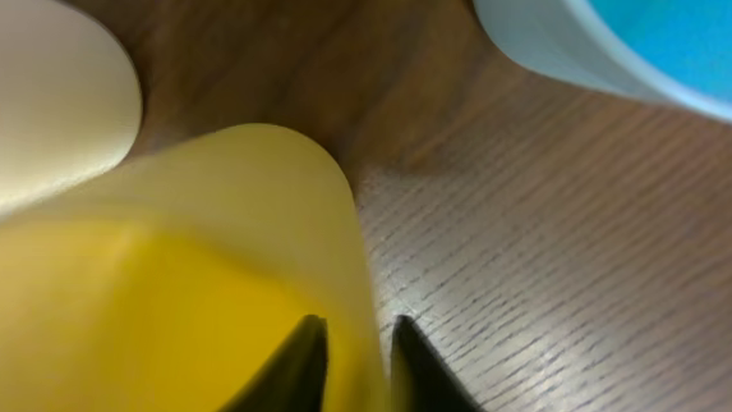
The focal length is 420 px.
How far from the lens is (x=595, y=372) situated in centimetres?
15.0

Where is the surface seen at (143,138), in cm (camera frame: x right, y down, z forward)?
(-7.8, -2.3, 14.2)

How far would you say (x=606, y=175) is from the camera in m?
0.133

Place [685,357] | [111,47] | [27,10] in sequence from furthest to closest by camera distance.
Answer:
[685,357] → [111,47] → [27,10]

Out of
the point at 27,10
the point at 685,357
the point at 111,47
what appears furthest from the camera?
the point at 685,357

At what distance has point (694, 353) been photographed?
14.6 centimetres

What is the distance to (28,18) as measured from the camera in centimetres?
9.0

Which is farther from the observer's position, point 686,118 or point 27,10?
point 686,118

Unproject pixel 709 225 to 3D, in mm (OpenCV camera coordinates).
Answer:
(110, 6, 135)

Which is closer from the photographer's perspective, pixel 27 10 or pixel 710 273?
pixel 27 10

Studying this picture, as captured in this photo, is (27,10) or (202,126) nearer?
(27,10)

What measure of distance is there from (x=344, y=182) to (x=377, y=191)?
1.2 cm

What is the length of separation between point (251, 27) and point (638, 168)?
0.427 feet

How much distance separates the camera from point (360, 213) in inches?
5.60

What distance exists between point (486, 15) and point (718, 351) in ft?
0.451

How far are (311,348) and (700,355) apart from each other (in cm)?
14.4

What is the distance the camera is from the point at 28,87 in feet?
0.284

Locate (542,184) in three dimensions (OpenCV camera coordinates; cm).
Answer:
(5.7, -0.7, 13.5)

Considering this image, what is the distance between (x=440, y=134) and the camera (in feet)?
0.438

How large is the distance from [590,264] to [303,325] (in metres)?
0.102

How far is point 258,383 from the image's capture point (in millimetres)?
68

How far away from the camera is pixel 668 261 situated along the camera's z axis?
0.138 m

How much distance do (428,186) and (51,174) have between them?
0.107 meters
